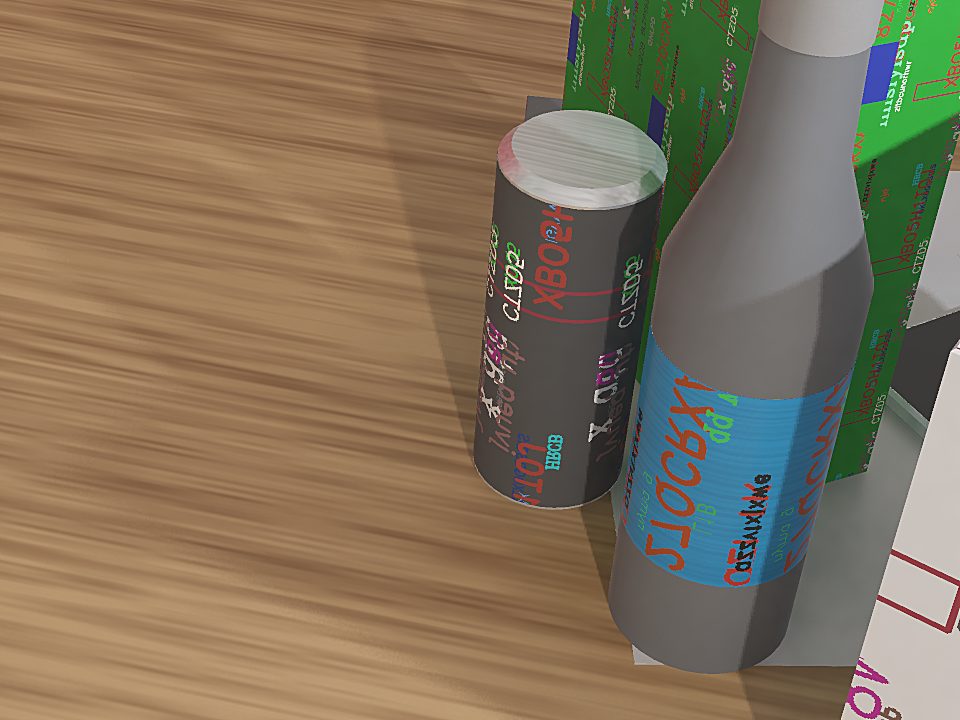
the camera and the surface at (470,299) more than 0.4 m apart? True or false?
Answer:
true
How far is it from the can at (565,305) over to the surface at (470,299), in m?
Answer:
0.156
depth of the can at (565,305)
Use m.
Answer:
0.552
Estimate the camera's range to the bottle at (750,355). Use m.
Answer:
0.479
The surface at (863,132) — depth, in m?
Answer:
0.530
